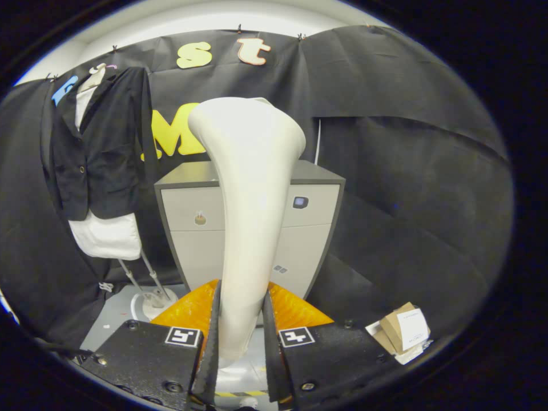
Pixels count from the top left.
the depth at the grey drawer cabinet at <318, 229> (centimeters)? 27.9 cm
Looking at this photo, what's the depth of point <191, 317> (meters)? 0.075 m
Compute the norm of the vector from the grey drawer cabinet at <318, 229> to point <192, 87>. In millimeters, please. 571 mm
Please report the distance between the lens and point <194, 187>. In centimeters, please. 20.9 cm
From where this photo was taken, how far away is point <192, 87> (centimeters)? 40.9 cm
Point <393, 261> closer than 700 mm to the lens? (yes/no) yes
